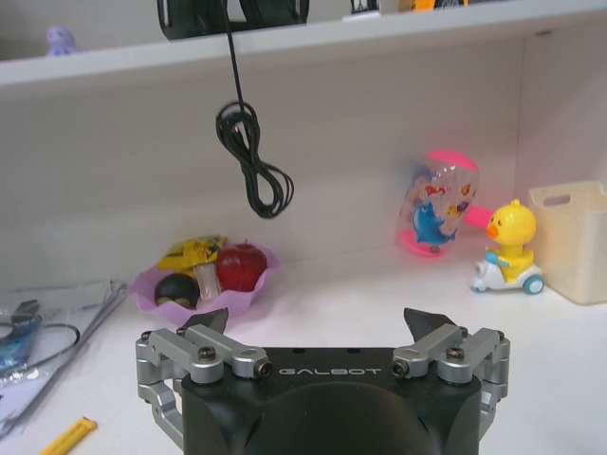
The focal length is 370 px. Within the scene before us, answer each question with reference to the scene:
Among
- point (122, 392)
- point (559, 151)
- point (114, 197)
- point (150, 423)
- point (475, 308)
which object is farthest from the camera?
point (114, 197)

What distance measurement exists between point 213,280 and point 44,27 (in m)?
0.434

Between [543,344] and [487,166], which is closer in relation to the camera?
[543,344]

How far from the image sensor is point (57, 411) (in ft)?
1.283

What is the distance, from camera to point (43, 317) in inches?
21.15

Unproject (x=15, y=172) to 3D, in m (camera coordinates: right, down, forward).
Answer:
(-0.449, -0.092, 0.586)

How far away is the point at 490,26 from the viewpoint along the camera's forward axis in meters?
0.386

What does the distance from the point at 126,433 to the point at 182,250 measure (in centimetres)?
27.0

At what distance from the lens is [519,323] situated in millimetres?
423

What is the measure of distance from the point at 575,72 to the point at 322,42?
0.381m

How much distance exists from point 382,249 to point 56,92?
1.799 feet

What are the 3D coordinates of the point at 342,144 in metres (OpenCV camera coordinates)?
(0.074, -0.144, 0.619)

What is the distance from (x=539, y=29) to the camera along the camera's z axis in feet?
1.563

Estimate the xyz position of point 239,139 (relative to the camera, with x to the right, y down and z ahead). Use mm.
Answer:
(-55, -85, 346)

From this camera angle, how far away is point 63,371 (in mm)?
449

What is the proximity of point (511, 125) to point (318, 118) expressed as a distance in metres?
0.333

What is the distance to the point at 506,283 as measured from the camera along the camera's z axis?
481 mm

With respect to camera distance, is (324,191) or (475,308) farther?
(324,191)

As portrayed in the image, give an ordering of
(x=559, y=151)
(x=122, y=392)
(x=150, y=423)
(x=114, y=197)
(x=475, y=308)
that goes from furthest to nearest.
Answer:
1. (x=114, y=197)
2. (x=559, y=151)
3. (x=475, y=308)
4. (x=122, y=392)
5. (x=150, y=423)

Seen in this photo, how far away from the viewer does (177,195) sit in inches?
24.49

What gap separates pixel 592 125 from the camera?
1.586 feet

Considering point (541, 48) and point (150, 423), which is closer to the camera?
point (150, 423)

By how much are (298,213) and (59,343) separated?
0.398m
